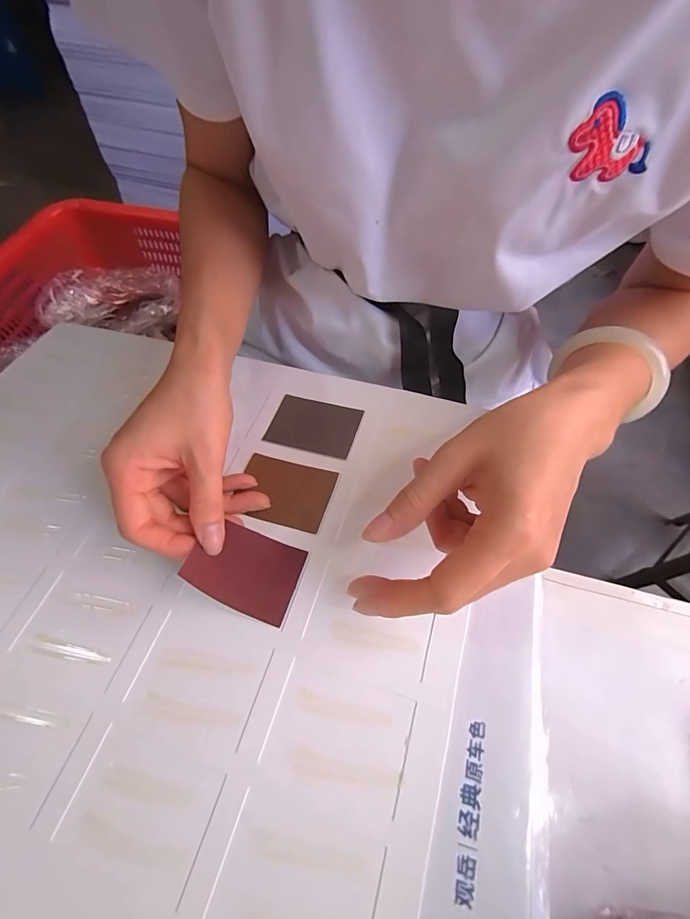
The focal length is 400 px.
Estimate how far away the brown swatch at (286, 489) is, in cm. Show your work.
Endpoints: (244, 471), (332, 495)
Actual size ≈ 6.4 cm
Size in pixels = √((332 - 244)² + (495 - 471)²) = 91 px
Depth = focal length · actual size / size in pixels = 400 · 6.4 / 91 = 28.1 cm
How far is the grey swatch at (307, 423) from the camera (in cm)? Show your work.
Endpoints: (273, 416), (355, 435)
Actual size ≈ 6.5 cm
Size in pixels = √((355 - 273)² + (435 - 416)²) = 84 px
Depth = focal length · actual size / size in pixels = 400 · 6.5 / 84 = 31.0 cm
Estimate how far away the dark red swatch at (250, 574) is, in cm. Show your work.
Endpoints: (191, 551), (294, 592)
Actual size ≈ 6.7 cm
Size in pixels = √((294 - 191)² + (592 - 551)²) = 111 px
Depth = focal length · actual size / size in pixels = 400 · 6.7 / 111 = 24.1 cm
